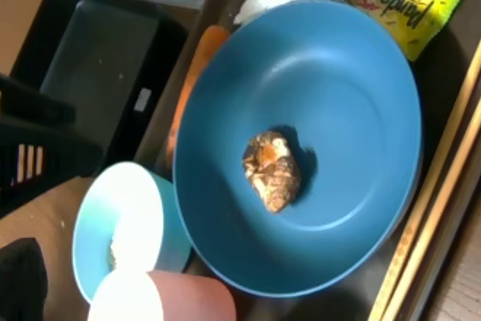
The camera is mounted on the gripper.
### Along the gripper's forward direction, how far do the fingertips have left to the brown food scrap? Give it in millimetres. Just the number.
220

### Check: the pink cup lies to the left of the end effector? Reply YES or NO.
YES.

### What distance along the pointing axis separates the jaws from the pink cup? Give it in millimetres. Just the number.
152

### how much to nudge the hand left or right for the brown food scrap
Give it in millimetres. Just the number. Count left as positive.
+16

